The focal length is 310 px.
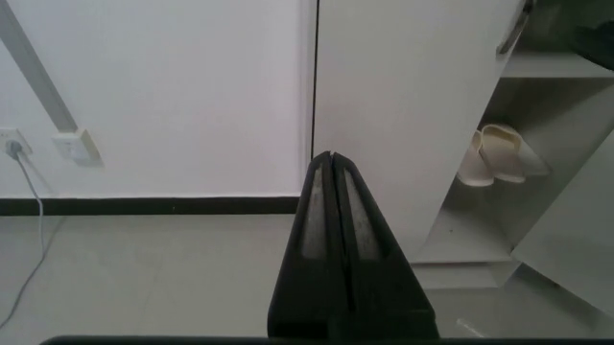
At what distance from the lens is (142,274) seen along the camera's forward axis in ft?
3.120

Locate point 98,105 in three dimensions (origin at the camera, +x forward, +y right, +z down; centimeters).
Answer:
(82.9, -55.0, -18.8)

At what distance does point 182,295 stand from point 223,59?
665 mm

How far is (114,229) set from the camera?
3.465 ft

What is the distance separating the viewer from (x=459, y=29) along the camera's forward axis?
0.422m

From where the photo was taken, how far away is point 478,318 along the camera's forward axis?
0.878m

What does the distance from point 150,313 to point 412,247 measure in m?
0.732

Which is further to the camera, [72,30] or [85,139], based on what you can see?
[85,139]

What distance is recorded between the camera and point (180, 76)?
783mm

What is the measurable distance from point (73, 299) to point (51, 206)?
36.1 centimetres

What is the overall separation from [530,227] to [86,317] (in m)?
1.196

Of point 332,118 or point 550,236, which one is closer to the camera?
point 332,118

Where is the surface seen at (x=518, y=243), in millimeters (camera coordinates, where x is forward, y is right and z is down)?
(791, 542, 172)

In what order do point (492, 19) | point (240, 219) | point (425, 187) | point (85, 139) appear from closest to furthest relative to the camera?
1. point (492, 19)
2. point (425, 187)
3. point (85, 139)
4. point (240, 219)

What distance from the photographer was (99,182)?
1.009 metres

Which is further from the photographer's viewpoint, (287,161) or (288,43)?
(287,161)

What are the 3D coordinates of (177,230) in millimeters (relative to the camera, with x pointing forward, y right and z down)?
(1059, -434, 183)

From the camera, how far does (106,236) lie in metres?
1.039

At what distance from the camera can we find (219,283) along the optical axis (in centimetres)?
93.5

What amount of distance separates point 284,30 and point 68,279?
3.122 ft

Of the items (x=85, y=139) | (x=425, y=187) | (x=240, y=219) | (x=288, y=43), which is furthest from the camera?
(x=240, y=219)

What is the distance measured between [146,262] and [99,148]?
373 millimetres

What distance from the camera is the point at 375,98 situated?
1.591 ft
